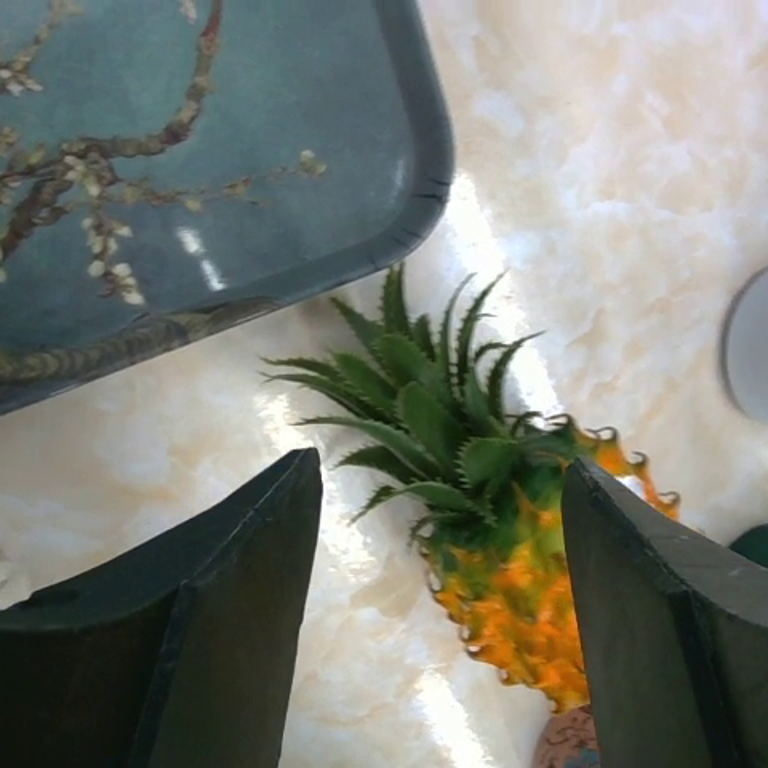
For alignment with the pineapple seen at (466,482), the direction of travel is right.
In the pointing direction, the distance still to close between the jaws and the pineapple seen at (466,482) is 48 mm.
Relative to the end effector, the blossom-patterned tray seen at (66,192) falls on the left.
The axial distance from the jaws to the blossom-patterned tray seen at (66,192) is 119 mm.
